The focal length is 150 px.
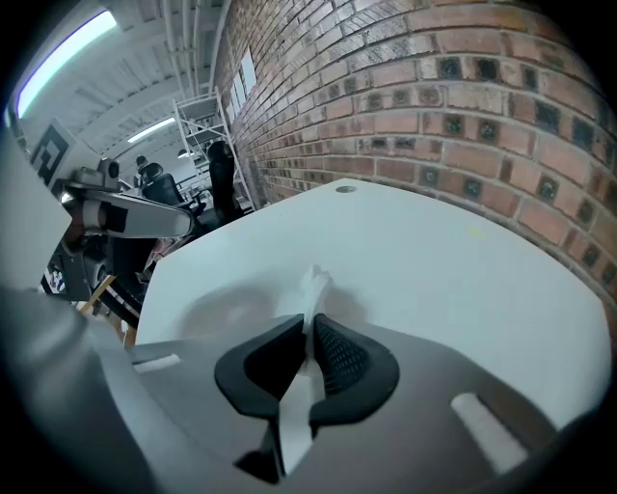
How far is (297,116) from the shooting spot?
50.4 centimetres

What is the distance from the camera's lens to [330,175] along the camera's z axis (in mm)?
541

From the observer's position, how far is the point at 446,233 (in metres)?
0.179

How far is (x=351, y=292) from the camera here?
13.9cm

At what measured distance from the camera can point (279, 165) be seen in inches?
33.88

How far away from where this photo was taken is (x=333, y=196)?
13.65 inches

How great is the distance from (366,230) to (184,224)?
0.756 feet

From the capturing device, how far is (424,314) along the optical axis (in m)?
0.104

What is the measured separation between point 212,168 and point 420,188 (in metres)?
1.330

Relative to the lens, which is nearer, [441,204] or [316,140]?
[441,204]

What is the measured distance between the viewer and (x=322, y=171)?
569 millimetres

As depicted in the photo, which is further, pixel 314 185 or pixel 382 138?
pixel 314 185

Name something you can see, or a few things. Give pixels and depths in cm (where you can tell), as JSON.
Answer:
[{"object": "table", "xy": [415, 251], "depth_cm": 16.5}, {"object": "tissue", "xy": [312, 288]}]

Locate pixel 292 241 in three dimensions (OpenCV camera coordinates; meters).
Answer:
(-0.028, -0.003, 0.223)

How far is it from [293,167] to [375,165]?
0.500m

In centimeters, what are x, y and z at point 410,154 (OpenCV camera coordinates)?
(23.5, -21.0, 27.4)

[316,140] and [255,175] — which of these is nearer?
[316,140]

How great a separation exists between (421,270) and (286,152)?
2.719 feet
